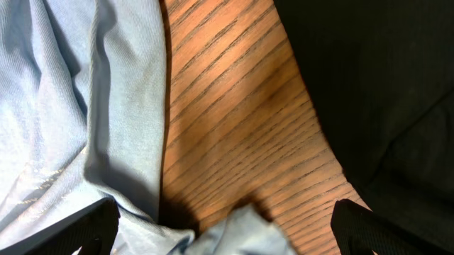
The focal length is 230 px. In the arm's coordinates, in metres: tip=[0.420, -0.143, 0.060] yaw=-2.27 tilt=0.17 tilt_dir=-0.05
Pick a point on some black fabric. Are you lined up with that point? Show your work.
Black fabric: at (372, 45)
Where the gripper would land: (235, 149)
Error right in the image ≈ 0.076 m
Error up in the image ≈ 0.068 m
Image right, in the arm's axes = (cos(yaw), sin(yaw)) = (cos(-2.27), sin(-2.27)) = (-0.644, -0.765)
Image up, in the arm's axes = (-sin(yaw), cos(yaw)) = (0.765, -0.644)
Move = error right × image right + error up × image up = 0.076 × (-0.644, -0.765) + 0.068 × (0.765, -0.644) = (0.003, -0.102) m
Target = tip + move = (0.420, -0.143) + (0.003, -0.102) = (0.423, -0.245) m
Distance to move = √(0.003² + (-0.102)²) = 0.102 m
Lined up (within 0.02 m)? 0.102 ≥ 0.02, so no
